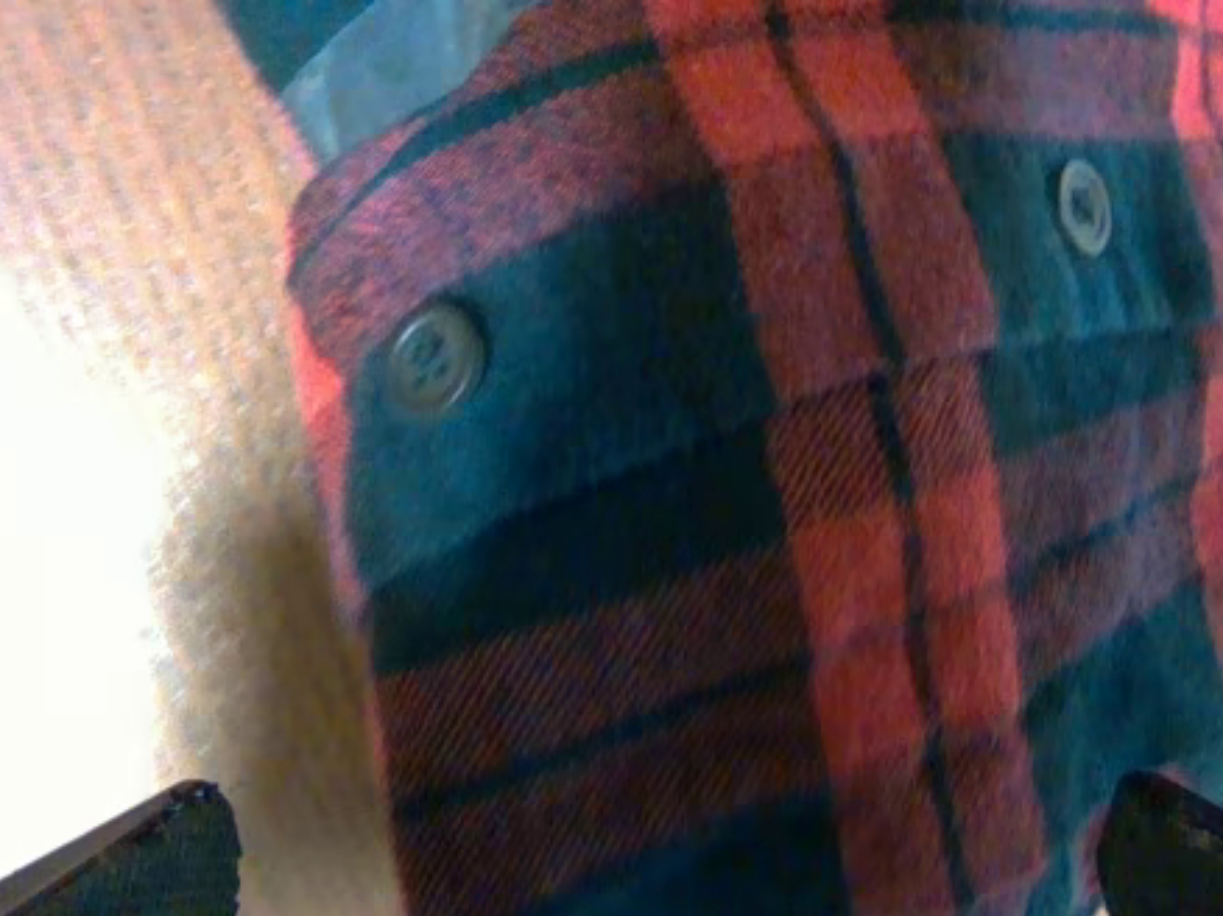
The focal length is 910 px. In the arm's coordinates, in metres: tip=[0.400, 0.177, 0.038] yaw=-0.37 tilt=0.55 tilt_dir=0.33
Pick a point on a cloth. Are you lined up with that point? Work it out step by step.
Cloth: pixel (900, 529)
Where the gripper would land: (628, 814)
Error right in the image: about 0.031 m
Error up in the image: about 0.030 m
Image right, in the arm's axes = (cos(yaw), sin(yaw)) = (cos(-0.37), sin(-0.37)) = (0.932, -0.362)
Image up, in the arm's axes = (-sin(yaw), cos(yaw)) = (0.362, 0.932)
Move = error right * image right + error up * image up = 0.031 * (0.932, -0.362) + 0.030 * (0.362, 0.932) = (0.040, 0.017) m
Target = tip + move = (0.400, 0.177) + (0.040, 0.017) = (0.440, 0.194) m
Length of the move = sqrt(0.040^2 + 0.017^2) = 0.043 m
Lined up (within 0.02 m)? 0.043 >= 0.02, so no
